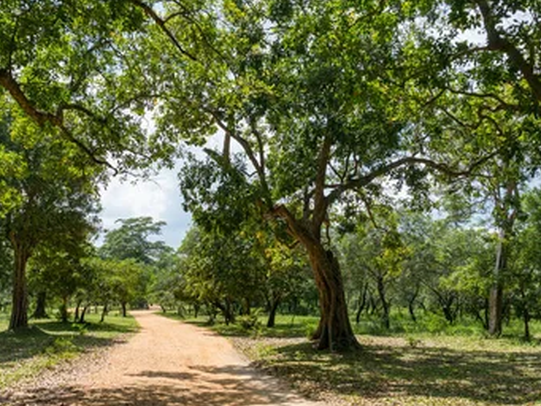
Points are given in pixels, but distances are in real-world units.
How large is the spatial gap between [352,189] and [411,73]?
30.8ft

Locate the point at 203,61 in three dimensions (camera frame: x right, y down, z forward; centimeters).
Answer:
(-156, -325, 1207)

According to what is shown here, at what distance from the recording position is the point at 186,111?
12671 mm

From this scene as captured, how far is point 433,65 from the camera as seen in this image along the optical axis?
853 centimetres

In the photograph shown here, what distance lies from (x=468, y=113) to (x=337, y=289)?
8.54 m

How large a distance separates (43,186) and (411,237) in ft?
102

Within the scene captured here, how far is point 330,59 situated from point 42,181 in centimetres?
1780

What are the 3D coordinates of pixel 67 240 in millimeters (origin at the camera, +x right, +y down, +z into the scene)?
(-10180, 1864, 25370)

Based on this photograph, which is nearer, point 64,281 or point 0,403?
point 0,403

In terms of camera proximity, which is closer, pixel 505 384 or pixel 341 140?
pixel 505 384

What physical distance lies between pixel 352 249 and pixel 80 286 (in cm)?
2133

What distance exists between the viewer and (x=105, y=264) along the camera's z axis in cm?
3530

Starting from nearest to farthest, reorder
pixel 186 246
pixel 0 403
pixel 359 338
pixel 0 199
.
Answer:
pixel 0 403, pixel 0 199, pixel 359 338, pixel 186 246

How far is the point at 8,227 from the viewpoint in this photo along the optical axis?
24104mm

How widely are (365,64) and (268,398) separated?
270 inches

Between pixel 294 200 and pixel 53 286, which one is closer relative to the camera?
pixel 294 200

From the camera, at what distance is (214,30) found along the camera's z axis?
11624 mm

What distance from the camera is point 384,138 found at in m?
13.2

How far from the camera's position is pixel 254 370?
14.0 m

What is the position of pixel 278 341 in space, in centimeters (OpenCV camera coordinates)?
(30, 602, 2274)

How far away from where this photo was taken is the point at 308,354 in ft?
56.8

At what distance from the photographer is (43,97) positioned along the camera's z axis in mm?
11116

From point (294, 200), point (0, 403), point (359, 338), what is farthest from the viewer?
point (359, 338)
